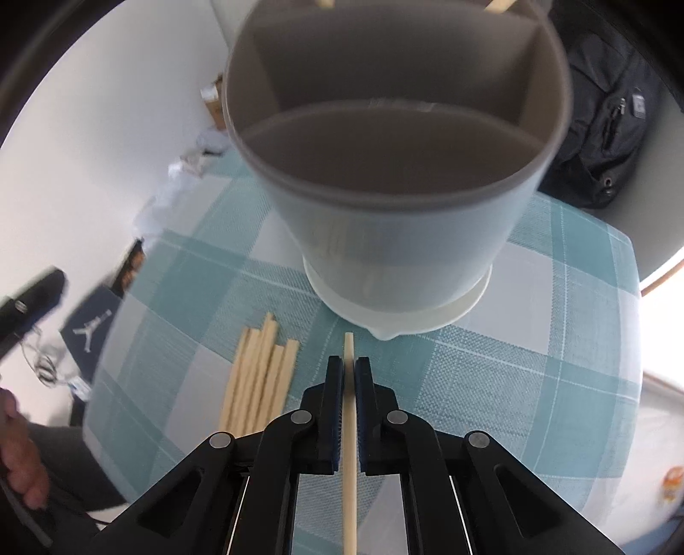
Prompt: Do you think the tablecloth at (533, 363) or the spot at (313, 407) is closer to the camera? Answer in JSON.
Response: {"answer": "spot at (313, 407)"}

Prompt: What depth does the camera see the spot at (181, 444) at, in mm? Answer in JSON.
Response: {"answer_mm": 129}

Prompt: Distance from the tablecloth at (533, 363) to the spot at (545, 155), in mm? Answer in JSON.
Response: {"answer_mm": 128}

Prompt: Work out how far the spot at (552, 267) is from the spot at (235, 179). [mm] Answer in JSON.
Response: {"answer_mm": 282}

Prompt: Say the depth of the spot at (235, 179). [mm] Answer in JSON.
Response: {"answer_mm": 219}

